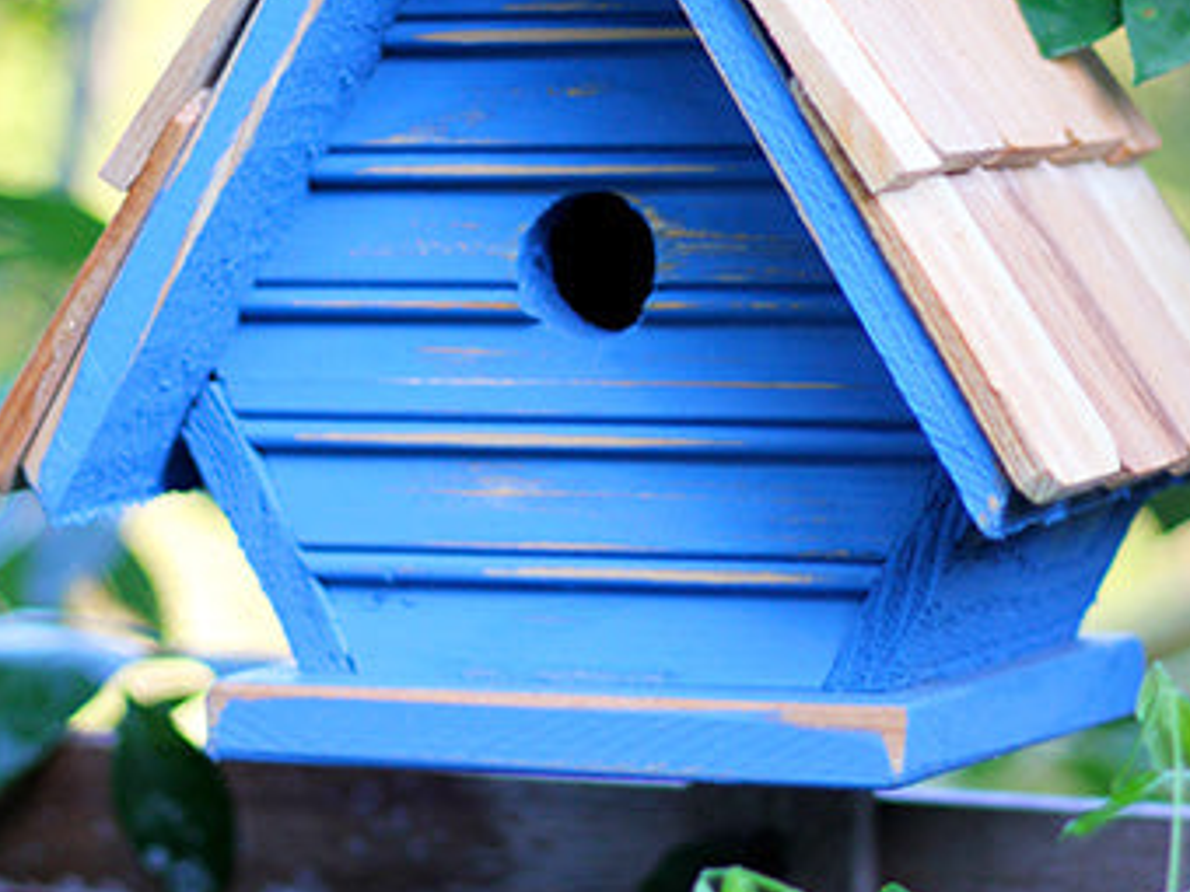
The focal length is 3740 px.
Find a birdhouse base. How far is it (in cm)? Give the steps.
Position in the image: (680, 722)
Edges: (211, 729), (1128, 708)
Size in pixels = √((1128 − 211)² + (729 − 708)²) = 917 px
Physical size ≈ 18.2 cm
Depth = focal length × physical size ÷ size in pixels = 3740 × 18.2 ÷ 917 = 74.2 cm
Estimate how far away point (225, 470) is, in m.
0.786
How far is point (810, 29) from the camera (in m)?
0.694
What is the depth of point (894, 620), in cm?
72.9
